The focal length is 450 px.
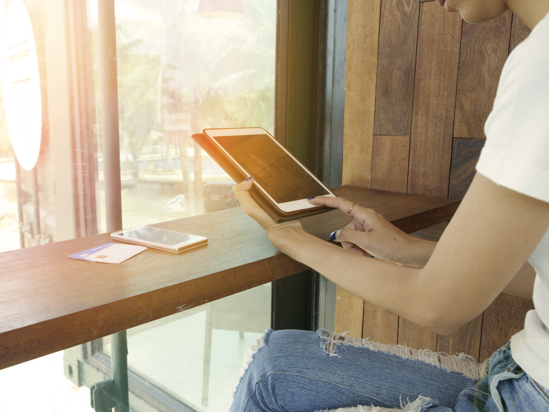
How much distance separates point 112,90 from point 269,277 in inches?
28.2

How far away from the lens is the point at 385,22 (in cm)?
136

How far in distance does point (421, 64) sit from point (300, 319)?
1002 millimetres

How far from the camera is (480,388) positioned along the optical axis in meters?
0.64

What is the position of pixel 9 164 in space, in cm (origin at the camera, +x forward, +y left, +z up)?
(101, 61, 10)

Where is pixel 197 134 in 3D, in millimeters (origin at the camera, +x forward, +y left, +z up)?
(828, 143, 133)

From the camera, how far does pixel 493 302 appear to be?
127cm

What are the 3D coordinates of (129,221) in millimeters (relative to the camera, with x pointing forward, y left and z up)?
(1265, 416, -45)

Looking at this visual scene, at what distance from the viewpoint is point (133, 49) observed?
47.1 inches

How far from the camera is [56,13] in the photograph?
1.03 m

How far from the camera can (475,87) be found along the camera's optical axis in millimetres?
1200

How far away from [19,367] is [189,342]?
0.55 metres

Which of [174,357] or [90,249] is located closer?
[90,249]

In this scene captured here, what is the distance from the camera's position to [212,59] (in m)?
1.41

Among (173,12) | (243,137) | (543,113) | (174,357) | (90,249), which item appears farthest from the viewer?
(174,357)

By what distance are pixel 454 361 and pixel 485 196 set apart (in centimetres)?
40

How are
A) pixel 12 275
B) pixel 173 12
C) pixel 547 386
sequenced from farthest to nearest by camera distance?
pixel 173 12
pixel 12 275
pixel 547 386

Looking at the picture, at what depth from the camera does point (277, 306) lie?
5.47ft

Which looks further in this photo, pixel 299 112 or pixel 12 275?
pixel 299 112

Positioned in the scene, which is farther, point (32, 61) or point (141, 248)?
point (32, 61)

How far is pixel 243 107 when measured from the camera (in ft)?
4.97

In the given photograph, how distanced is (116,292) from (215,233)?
0.34 m

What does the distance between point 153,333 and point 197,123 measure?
2.29ft
